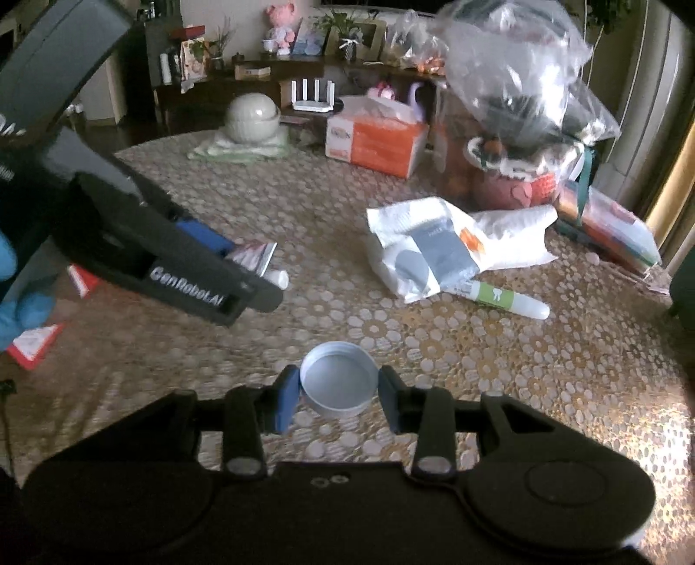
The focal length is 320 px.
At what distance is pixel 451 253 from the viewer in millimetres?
265

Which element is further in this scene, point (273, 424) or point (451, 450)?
point (273, 424)

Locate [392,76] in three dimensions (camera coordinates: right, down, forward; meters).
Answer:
(0.270, -1.148, 1.386)

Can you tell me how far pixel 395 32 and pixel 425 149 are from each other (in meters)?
1.261

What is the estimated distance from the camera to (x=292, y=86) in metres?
1.567

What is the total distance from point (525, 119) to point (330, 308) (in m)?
0.300

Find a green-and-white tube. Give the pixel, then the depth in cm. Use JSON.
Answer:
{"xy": [508, 300], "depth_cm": 26.7}

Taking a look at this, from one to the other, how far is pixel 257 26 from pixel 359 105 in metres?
1.957

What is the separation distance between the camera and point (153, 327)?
0.243m

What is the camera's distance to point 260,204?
1.210 feet

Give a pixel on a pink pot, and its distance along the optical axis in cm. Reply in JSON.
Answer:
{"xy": [504, 191], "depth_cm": 34.4}

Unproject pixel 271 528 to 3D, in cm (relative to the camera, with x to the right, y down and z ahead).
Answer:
(-1.1, 3.6, 4.0)

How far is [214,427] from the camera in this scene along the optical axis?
0.083 meters

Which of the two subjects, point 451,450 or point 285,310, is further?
point 285,310

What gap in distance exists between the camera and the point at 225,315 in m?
0.121

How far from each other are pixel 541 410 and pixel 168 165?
59.4 centimetres

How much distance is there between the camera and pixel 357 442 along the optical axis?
19.6cm

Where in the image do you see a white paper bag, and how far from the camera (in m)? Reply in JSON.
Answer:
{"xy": [430, 248], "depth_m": 0.263}

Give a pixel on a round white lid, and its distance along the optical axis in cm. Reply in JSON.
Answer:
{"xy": [338, 383], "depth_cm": 14.8}

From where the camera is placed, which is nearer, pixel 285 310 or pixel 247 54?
pixel 285 310

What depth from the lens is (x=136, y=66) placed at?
1665 millimetres
